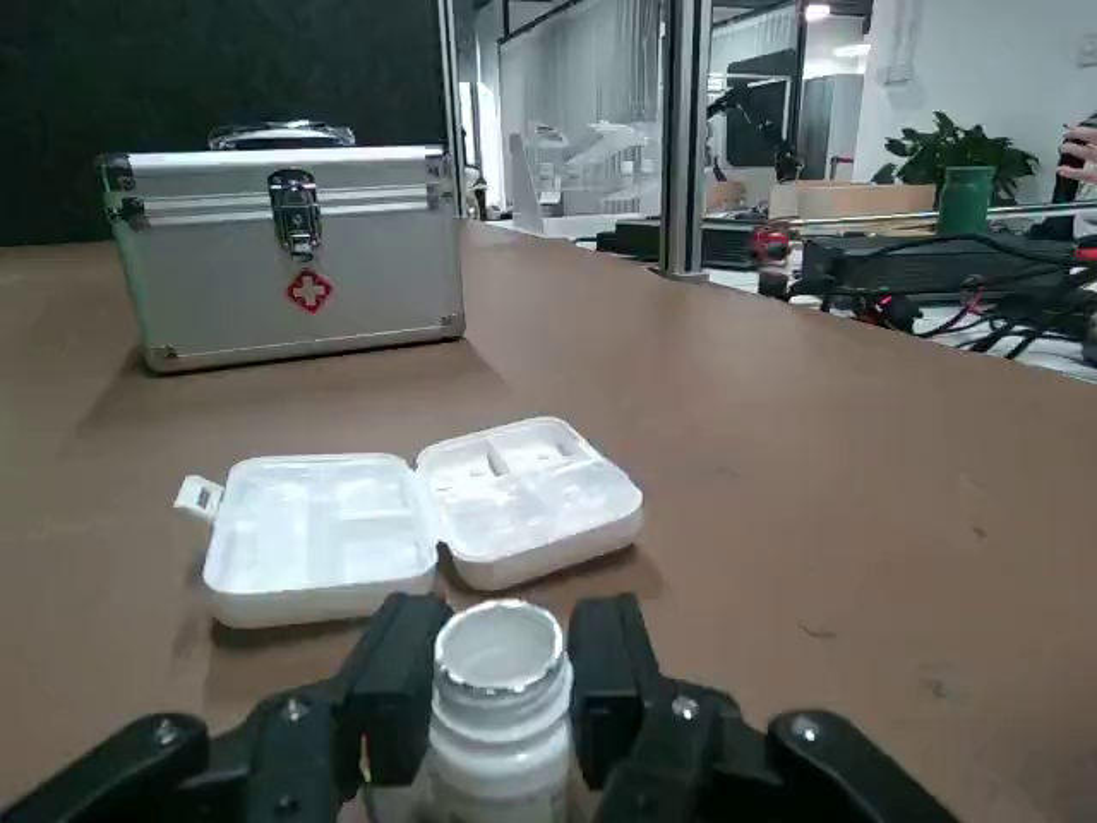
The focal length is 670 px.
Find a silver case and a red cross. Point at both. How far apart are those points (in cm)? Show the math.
Silver case: at (208, 256), depth ≈ 48.0 cm
Red cross: at (307, 290), depth ≈ 51.3 cm
Offset in the image plane ≈ 6.4 cm
Depth offset = 51.3 - 48.0 = 3.3 cm
Straight-line distance = √(offset in the image plane² + depth offset²) = √(6.4² + 3.3²) = 7.2 cm
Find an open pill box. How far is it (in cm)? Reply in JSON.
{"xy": [410, 515], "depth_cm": 26.4}
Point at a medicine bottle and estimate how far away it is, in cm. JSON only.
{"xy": [496, 693], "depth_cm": 11.4}
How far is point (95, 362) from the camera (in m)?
0.553
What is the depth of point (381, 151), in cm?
50.6
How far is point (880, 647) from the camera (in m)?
0.204
